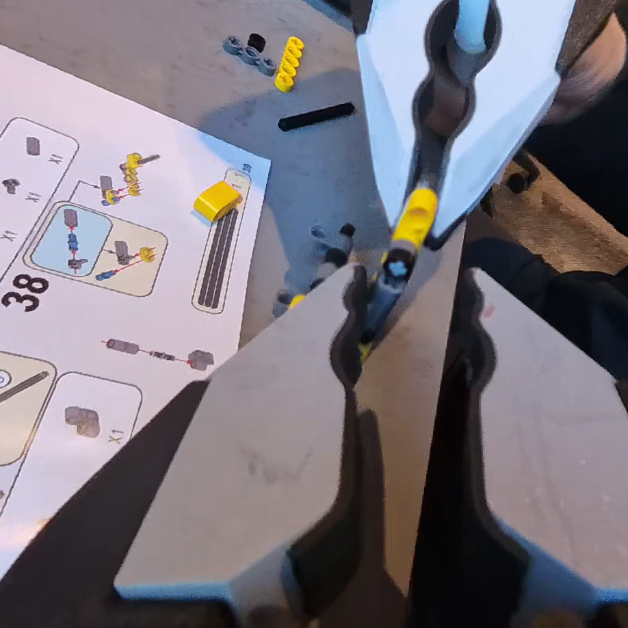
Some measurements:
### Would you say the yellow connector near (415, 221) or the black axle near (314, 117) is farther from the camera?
the black axle

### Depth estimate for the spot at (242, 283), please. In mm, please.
188 mm

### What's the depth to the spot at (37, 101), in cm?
19.6 cm

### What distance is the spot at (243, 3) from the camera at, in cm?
27.7 cm

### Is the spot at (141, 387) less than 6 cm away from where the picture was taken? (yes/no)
no

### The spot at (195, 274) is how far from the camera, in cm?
18.2 cm

